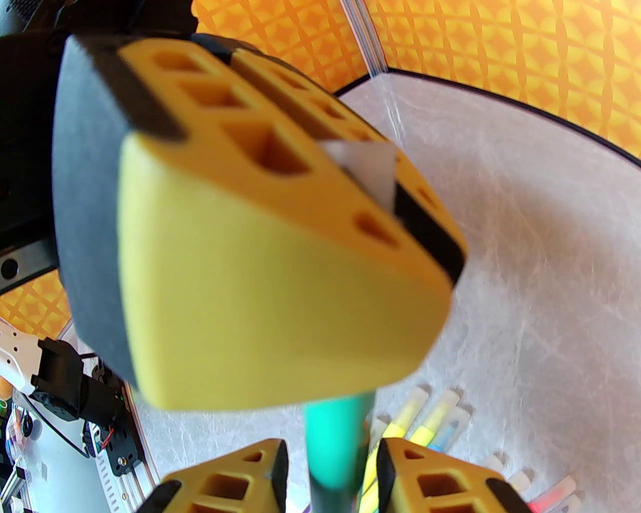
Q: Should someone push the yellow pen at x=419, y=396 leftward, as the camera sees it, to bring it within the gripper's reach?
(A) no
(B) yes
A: B
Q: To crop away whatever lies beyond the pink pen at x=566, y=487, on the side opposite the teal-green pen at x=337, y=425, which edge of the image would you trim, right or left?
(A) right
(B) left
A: A
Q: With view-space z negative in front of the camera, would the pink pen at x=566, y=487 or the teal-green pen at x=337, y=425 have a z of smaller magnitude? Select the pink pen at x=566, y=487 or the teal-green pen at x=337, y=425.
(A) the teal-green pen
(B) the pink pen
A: A
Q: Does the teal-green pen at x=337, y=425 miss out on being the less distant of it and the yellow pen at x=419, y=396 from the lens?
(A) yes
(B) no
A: B
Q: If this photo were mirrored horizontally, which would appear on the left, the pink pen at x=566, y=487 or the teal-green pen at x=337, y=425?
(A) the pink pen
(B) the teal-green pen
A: A
